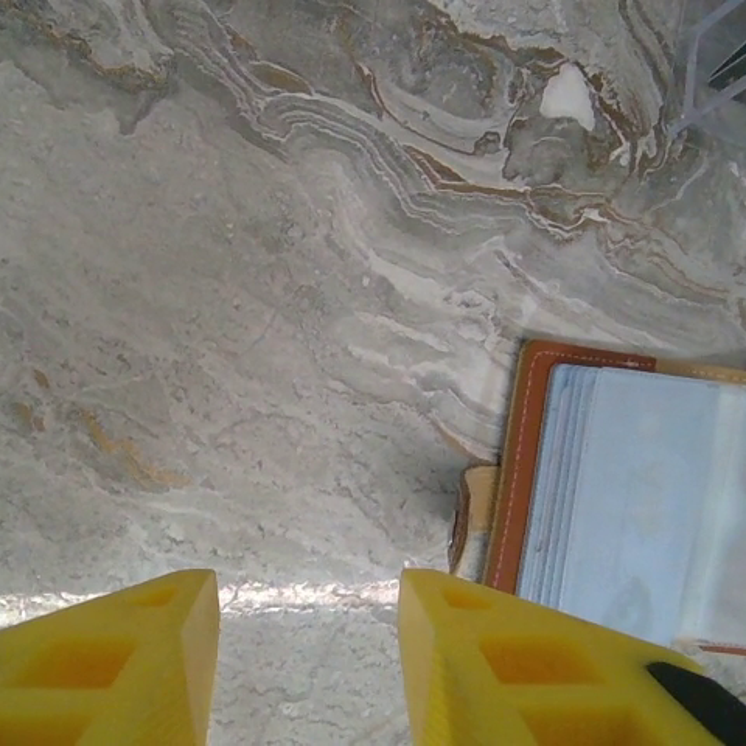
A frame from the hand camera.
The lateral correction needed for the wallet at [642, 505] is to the right.
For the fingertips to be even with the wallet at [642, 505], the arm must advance 10 centimetres.
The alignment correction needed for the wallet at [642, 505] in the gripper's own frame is 11 centimetres to the right and 6 centimetres down.
